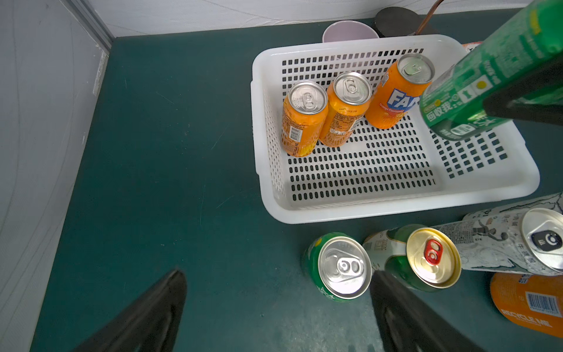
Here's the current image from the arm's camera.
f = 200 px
Q: Does the green can near [337, 267] have a width larger than 0.1 metres? Write 1 for yes and 0 for no.
A: 0
Q: distance camera the white perforated basket near [396, 170]
Use m. Reply in plain English.
A: In camera coordinates, the white perforated basket near [396, 170] has a depth of 0.353 metres.
Q: Compute the depth of the gold-topped can near [411, 251] in camera coordinates. Use m. Reply in plain English.
A: The estimated depth of the gold-topped can near [411, 251] from the camera is 0.206 metres.
Q: How far is the green can near [337, 267] from where the picture was taken? Use m. Reply in plain English.
A: The distance between the lens and the green can near [337, 267] is 0.199 metres.
